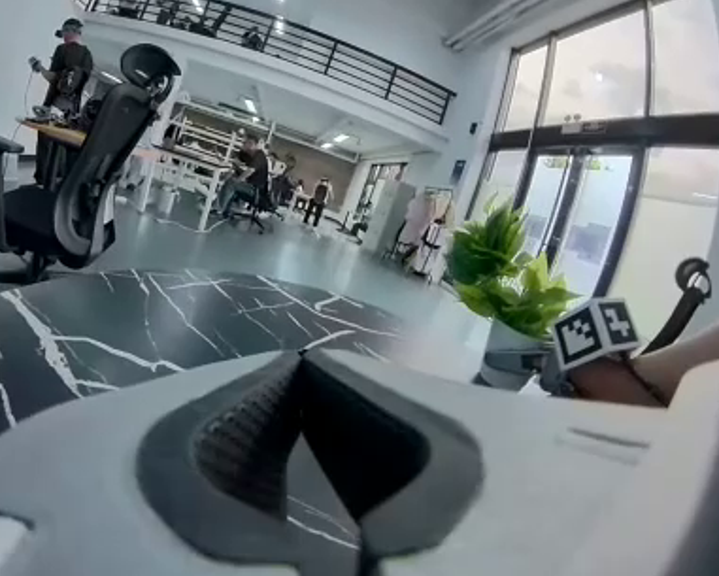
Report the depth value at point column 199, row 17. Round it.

approx. 10 feet

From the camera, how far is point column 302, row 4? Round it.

approx. 12 feet

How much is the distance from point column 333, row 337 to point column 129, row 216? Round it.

approx. 9 feet

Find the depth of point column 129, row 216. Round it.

approx. 7 feet

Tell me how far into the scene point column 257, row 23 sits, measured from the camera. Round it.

approx. 11 feet

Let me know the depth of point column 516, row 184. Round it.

approx. 13 feet

